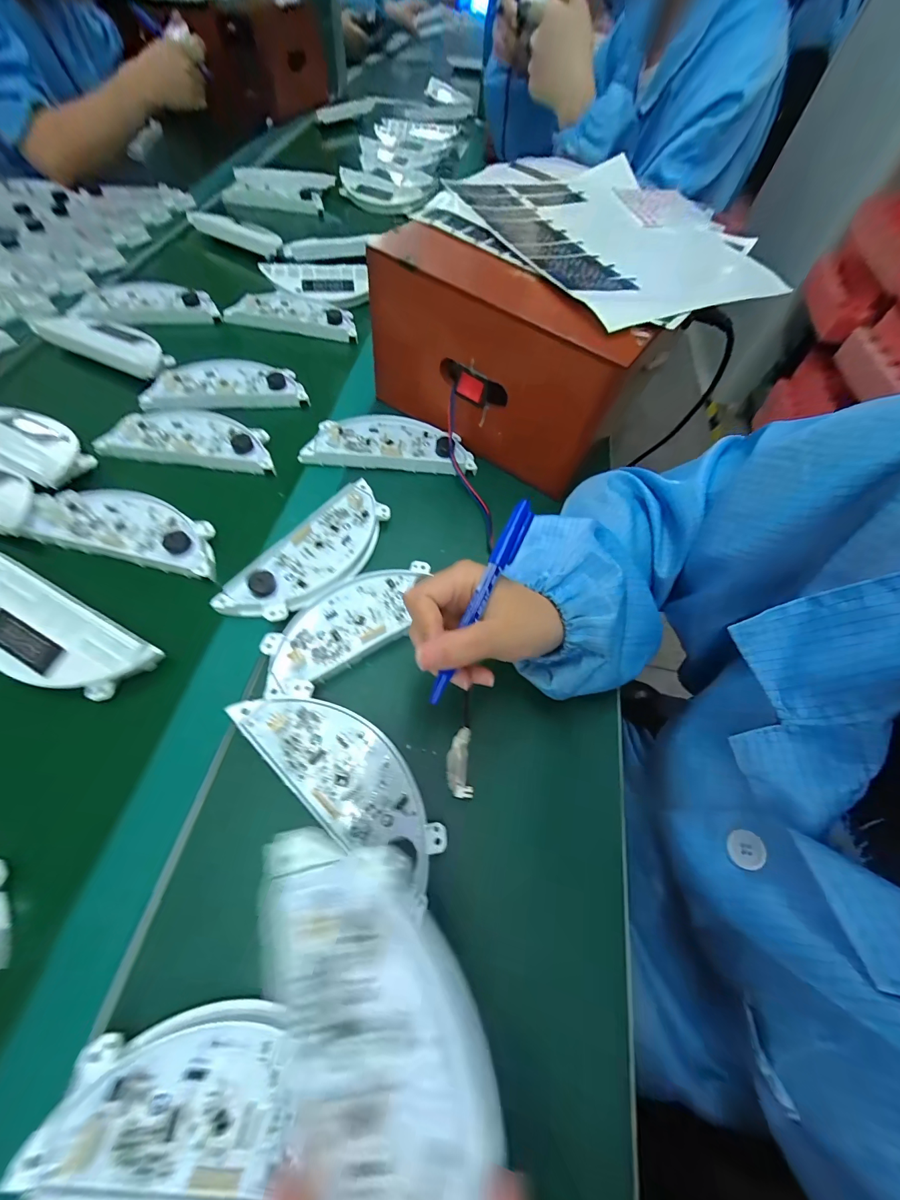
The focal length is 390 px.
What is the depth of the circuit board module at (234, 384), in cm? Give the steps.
Opposite edges: (141, 394), (308, 394)
Real size ≈ 20.1 cm
Size in the image = 308 - 141 = 167 px
Depth = focal length · real size / size in the image = 390 · 20.1 / 167 = 46.9 cm
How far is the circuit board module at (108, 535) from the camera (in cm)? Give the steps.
Opposite edges: (26, 518), (215, 560)
Real size ≈ 18.1 cm
Size in the image = √((215 - 26)² + (560 - 518)²) = 194 px
Depth = focal length · real size / size in the image = 390 · 18.1 / 194 = 36.4 cm
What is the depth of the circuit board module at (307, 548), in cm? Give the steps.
Opposite edges: (216, 612), (370, 487)
Real size ≈ 17.6 cm
Size in the image = √((370 - 216)² + (612 - 487)²) = 198 px
Depth = focal length · real size / size in the image = 390 · 17.6 / 198 = 34.7 cm
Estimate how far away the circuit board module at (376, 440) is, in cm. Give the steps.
Opposite edges: (298, 454), (476, 465)
Real size ≈ 19.6 cm
Size in the image = √((476 - 298)² + (465 - 454)²) = 178 px
Depth = focal length · real size / size in the image = 390 · 19.6 / 178 = 42.9 cm
